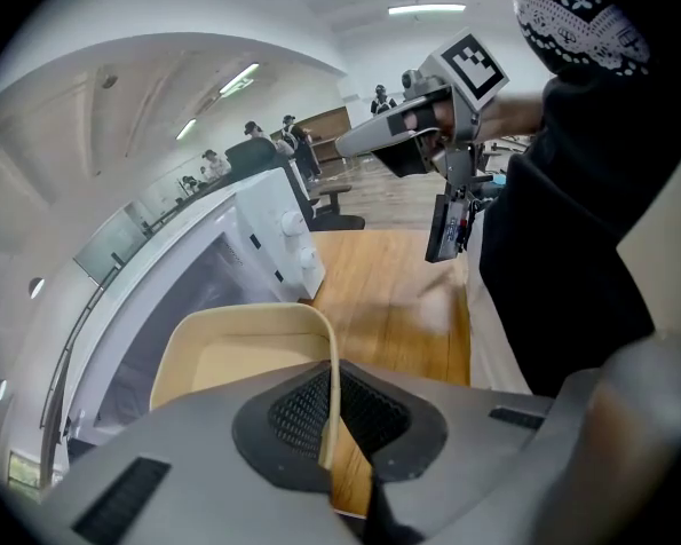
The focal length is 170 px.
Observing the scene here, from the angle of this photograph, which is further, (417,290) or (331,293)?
(331,293)

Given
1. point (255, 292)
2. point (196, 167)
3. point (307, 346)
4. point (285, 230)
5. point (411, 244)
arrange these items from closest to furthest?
point (307, 346) < point (285, 230) < point (255, 292) < point (411, 244) < point (196, 167)

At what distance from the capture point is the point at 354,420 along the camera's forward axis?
78 mm

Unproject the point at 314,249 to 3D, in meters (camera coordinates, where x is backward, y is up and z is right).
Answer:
(-0.316, 0.044, -0.049)

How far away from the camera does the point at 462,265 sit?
32.8 centimetres

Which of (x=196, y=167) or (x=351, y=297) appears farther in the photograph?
(x=196, y=167)

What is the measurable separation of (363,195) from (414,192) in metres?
0.745

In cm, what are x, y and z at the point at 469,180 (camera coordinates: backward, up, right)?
(-16.9, 11.3, 15.8)

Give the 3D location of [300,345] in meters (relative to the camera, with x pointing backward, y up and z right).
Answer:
(-0.138, -0.062, -0.034)

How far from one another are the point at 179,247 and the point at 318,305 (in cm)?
26.7

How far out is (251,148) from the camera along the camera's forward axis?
81.7 centimetres

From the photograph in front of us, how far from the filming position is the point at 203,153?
118.09 inches

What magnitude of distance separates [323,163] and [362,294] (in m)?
4.383

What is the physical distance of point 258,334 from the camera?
14.2 cm

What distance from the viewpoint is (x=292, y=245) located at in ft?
0.901

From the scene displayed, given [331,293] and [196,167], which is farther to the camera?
[196,167]

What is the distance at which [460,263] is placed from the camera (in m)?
0.333

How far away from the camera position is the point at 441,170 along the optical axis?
0.166 metres

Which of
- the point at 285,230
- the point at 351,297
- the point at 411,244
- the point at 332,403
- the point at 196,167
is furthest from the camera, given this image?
the point at 196,167

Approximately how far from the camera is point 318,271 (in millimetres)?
360

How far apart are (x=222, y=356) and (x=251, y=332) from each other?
0.133 ft

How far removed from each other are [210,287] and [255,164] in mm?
865

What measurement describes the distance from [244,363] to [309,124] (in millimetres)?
4882
